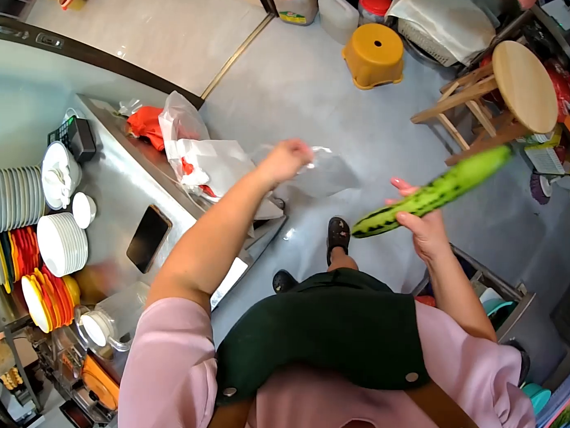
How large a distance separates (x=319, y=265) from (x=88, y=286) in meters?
1.058

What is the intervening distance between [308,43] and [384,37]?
1.388 feet

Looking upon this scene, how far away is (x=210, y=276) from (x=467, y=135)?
1.375 meters

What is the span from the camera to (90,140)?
523mm

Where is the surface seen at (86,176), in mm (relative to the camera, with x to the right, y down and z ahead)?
(-584, -111, 568)

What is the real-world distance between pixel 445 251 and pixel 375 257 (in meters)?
0.925

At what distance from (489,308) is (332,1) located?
1.348 meters

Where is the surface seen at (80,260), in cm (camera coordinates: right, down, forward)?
(-59.4, 13.8, 54.6)

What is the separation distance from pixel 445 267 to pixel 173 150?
0.679 meters

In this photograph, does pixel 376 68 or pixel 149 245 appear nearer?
pixel 149 245

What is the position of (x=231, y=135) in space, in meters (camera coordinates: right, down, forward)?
(-0.287, -0.420, 1.283)

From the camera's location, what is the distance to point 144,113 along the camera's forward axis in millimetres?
674

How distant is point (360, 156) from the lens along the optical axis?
1.188 m

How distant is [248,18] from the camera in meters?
1.122

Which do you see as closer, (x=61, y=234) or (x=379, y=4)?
(x=61, y=234)

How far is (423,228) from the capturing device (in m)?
0.323

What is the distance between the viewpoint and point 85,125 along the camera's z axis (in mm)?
526

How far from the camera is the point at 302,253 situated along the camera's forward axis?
129.5cm

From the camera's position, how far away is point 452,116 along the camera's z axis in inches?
41.50

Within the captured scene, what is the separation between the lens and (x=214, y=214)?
342mm
